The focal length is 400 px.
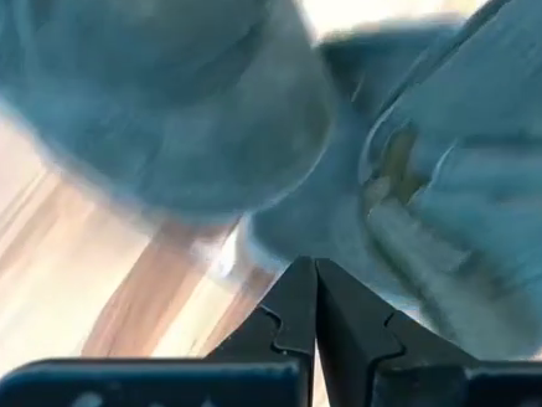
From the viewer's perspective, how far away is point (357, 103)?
26.8 centimetres

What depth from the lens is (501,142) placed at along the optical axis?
0.737 feet

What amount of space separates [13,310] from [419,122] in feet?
0.928

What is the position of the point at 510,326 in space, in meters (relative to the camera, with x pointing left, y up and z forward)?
(-0.120, -0.062, 0.195)

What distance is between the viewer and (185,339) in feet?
0.908

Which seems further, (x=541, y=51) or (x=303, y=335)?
(x=541, y=51)

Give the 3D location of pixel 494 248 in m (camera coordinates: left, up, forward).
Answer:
(-0.120, -0.024, 0.211)

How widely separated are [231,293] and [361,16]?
0.270 metres

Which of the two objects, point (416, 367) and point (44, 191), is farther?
point (44, 191)

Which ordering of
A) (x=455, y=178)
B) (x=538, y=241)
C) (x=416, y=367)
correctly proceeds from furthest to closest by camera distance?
(x=455, y=178) > (x=538, y=241) > (x=416, y=367)

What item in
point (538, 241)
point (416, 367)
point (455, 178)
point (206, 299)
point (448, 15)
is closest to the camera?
point (416, 367)

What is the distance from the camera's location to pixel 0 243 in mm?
263

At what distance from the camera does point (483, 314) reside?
19.6 centimetres

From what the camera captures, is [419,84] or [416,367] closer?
[416,367]

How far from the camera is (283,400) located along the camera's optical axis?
35 millimetres

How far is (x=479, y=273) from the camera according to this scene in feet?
0.688

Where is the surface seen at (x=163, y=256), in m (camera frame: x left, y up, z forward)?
(0.076, -0.037, 0.284)

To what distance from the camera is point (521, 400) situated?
1.39 inches

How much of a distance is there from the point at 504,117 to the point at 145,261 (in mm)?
245

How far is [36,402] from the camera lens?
36 mm

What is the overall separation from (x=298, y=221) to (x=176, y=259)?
9.1 centimetres

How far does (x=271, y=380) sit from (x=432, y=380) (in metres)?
0.020
